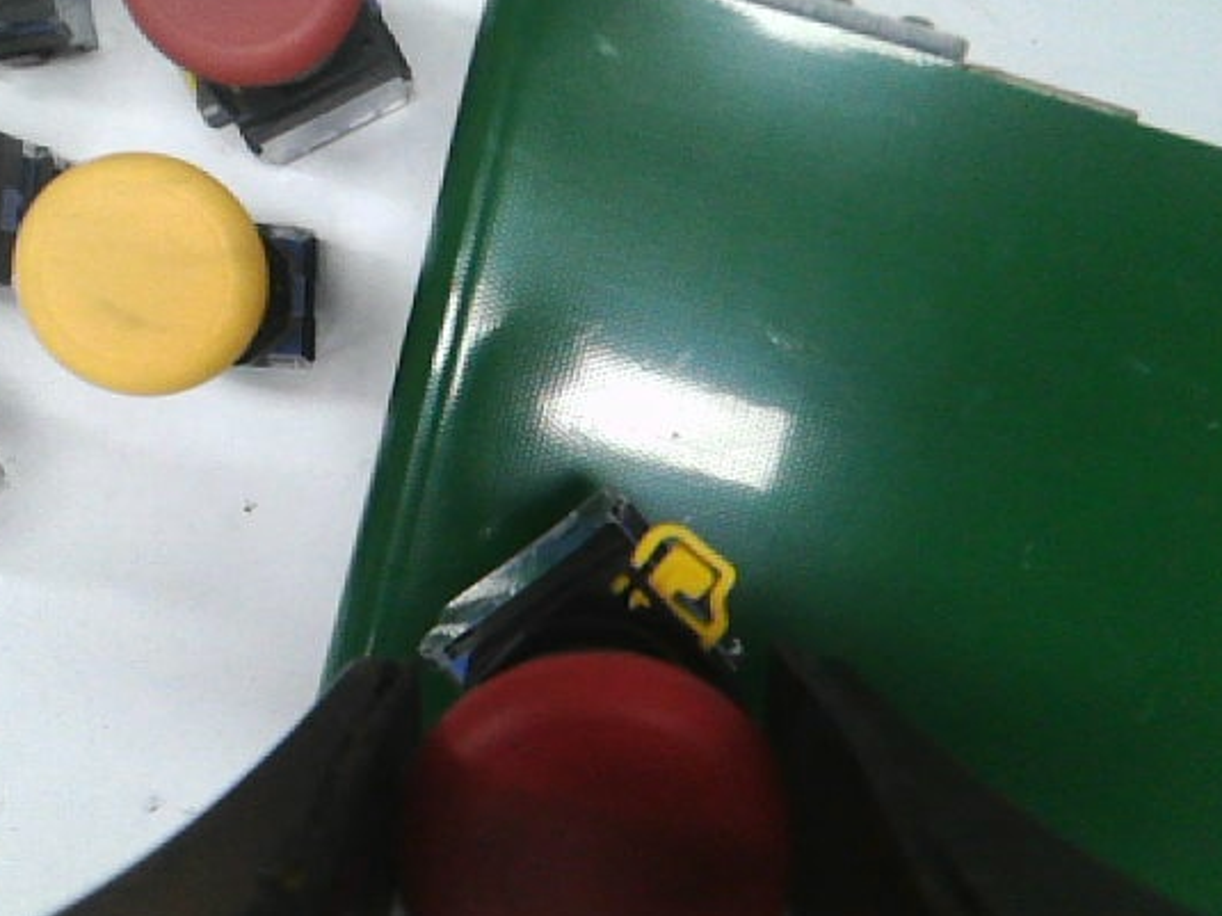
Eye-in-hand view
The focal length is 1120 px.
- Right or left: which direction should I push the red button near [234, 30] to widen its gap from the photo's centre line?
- left
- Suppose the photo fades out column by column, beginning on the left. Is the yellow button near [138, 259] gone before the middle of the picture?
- yes
